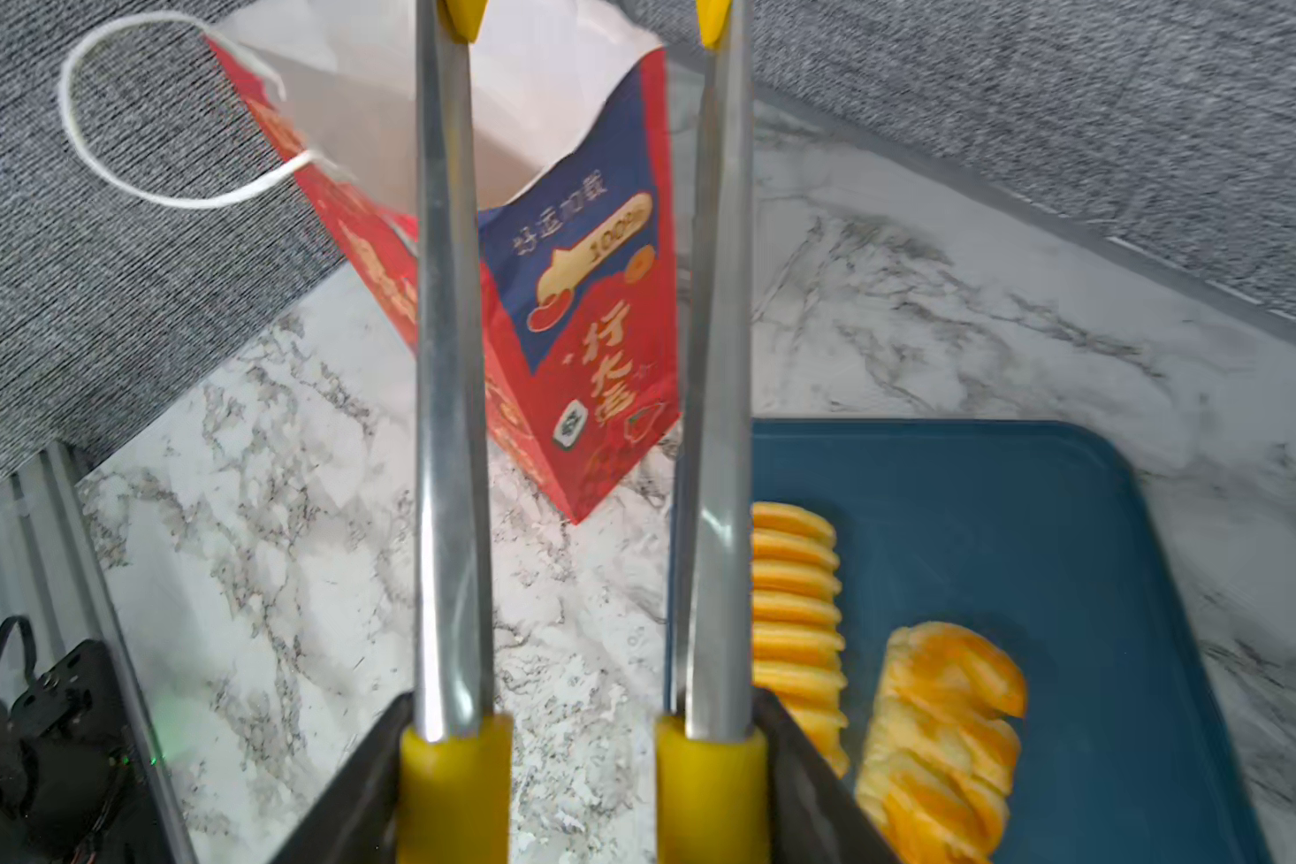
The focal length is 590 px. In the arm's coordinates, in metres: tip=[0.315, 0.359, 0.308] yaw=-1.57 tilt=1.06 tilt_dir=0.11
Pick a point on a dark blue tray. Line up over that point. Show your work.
Dark blue tray: at (991, 521)
Where the gripper would land: (687, 788)
Gap right in the picture ≈ 0.195 m
Gap up in the picture ≈ 0.129 m
Picture right, in the arm's axes = (cos(yaw), sin(yaw)) = (cos(-1.57), sin(-1.57)) = (0.001, -1.000)
Picture up, in the arm's axes = (-sin(yaw), cos(yaw)) = (1.000, 0.001)
Move = gap right × picture right + gap up × picture up = 0.195 × (0.001, -1.000) + 0.129 × (1.000, 0.001) = (0.129, -0.195) m
Goal = tip + move = (0.315, 0.359) + (0.129, -0.195) = (0.444, 0.164) m
Length of the move = √(0.129² + (-0.195)²) = 0.234 m
Lined up already (within 0.02 m)? 0.234 ≥ 0.02, so no
